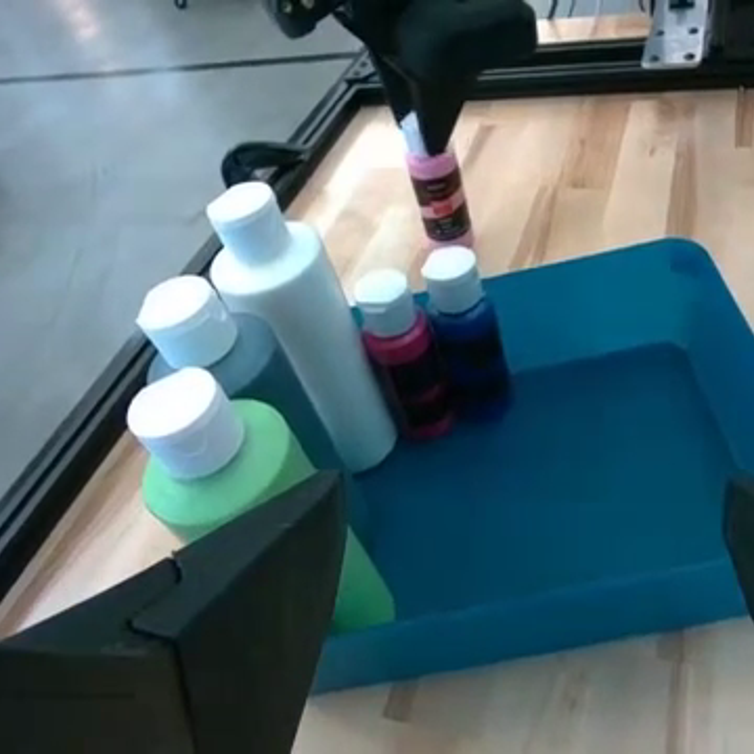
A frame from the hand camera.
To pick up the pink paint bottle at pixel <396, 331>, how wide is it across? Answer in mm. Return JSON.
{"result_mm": 32}
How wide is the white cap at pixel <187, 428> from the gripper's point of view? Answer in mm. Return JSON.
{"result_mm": 25}
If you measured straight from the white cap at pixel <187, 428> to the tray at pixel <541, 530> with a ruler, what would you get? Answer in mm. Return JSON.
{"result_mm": 191}
